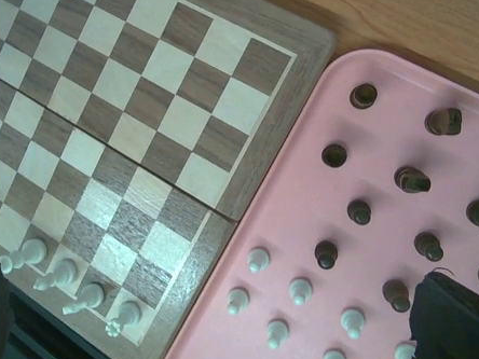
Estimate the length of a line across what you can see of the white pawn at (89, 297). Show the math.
True size ≈ 2.8 cm
Endpoints: (73, 313), (101, 287)
Size in pixels = √((101 - 73)² + (313 - 287)²) = 38 px
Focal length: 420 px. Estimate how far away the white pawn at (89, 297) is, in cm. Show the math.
Depth = focal length · true size / size in pixels = 420 · 2.8 / 38 = 30.9 cm
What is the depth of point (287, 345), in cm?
30.7
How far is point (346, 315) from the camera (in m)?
0.292
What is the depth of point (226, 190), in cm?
29.6
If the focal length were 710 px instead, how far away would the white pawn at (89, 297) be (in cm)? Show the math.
Depth = focal length · true size / size in pixels = 710 · 2.8 / 38 = 52.3 cm
